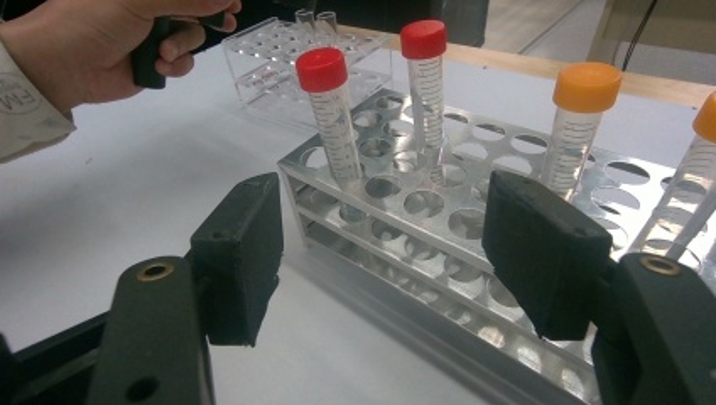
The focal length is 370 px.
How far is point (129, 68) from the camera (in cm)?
27.6
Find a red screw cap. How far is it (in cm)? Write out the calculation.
Location: (321, 70)
Edges: (297, 75), (345, 64)
Apparent size = √((345 - 297)² + (75 - 64)²) = 49 px
Real size ≈ 2.0 cm
Distance = focal length · real size / apparent size = 370 · 2.0 / 49 = 15.1 cm
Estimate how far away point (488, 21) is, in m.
2.515
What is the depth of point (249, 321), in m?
0.075
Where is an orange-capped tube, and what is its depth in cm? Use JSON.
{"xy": [588, 85], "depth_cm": 13.0}
